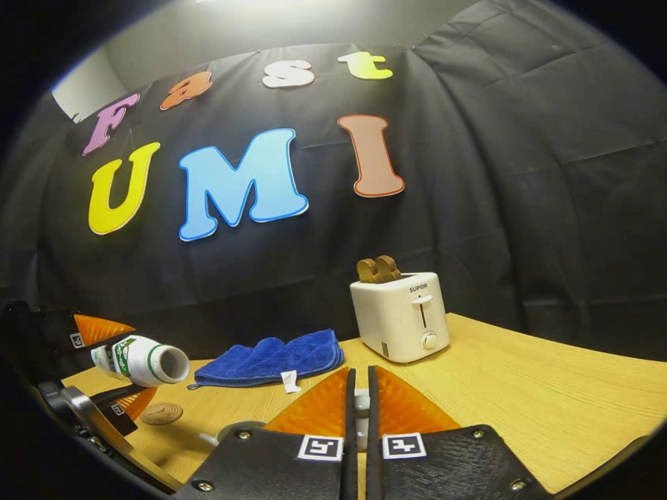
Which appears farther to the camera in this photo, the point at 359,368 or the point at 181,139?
the point at 181,139

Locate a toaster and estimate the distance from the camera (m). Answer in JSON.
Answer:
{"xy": [400, 315], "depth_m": 0.380}

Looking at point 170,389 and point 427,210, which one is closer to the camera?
point 170,389

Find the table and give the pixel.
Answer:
(555, 395)

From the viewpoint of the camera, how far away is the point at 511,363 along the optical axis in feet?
0.84

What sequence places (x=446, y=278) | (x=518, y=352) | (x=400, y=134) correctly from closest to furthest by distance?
(x=518, y=352) < (x=446, y=278) < (x=400, y=134)

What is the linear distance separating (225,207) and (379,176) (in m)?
0.48

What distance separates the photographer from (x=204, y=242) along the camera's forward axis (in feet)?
2.10

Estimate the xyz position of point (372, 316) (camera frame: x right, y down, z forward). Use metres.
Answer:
(0.072, 0.141, 0.449)

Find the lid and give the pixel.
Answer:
[362, 402]

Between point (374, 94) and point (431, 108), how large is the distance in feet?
0.82

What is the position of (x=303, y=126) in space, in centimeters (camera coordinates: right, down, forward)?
(-11.0, -48.1, 76.6)

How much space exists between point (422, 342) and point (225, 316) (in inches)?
19.81

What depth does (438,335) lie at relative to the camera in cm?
38.0

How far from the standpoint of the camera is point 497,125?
565 mm

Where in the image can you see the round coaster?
(161, 413)

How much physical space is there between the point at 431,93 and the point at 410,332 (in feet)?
3.51

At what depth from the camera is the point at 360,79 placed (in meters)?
0.89

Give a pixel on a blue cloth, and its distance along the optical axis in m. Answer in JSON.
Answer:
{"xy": [271, 357], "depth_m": 0.427}

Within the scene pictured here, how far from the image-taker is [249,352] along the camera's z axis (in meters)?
0.53

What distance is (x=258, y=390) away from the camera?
0.35 meters

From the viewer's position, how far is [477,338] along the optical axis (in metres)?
0.39
